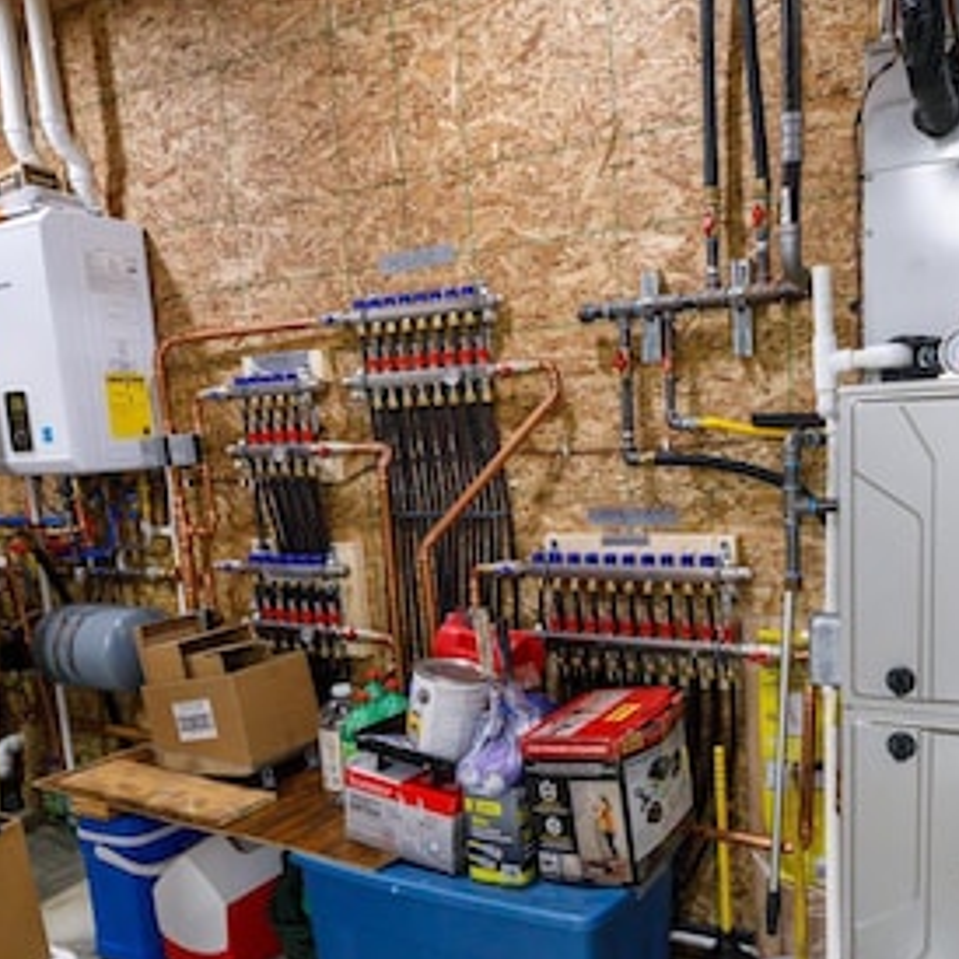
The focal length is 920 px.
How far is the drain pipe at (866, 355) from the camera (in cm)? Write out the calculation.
Endpoints: (825, 263), (825, 422)
Physical span ≈ 33.0 cm
Apparent span = 422 - 263 = 159 px
Distance = focal length · physical span / apparent span = 920 · 33.0 / 159 = 190.9 cm
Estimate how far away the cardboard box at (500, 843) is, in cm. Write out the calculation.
Endpoints: (509, 787), (509, 888)
Physical span ≈ 23.9 cm
Apparent span = 888 - 787 = 101 px
Distance = focal length · physical span / apparent span = 920 · 23.9 / 101 = 217.7 cm
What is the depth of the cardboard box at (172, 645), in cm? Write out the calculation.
Endpoints: (138, 631), (209, 631)
Physical span ≈ 22.1 cm
Apparent span = 209 - 138 = 71 px
Distance = focal length · physical span / apparent span = 920 · 22.1 / 71 = 286.4 cm
